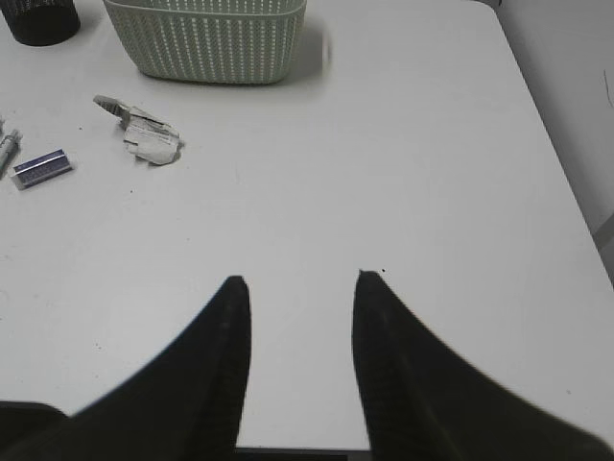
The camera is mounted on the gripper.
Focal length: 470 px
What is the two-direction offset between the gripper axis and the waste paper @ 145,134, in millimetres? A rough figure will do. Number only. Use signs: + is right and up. [-146, -46]
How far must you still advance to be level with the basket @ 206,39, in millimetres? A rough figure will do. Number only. 390
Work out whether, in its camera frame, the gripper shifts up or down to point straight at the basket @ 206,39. up
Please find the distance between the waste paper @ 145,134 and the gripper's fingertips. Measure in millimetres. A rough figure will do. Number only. 380
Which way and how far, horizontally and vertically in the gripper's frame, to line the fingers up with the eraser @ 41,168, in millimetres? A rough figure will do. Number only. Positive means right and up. [-224, -63]
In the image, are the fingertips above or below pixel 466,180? below
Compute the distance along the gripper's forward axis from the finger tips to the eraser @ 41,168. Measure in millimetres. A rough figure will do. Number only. 300
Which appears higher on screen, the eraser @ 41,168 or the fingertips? the eraser @ 41,168
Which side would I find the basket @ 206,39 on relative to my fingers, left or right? left
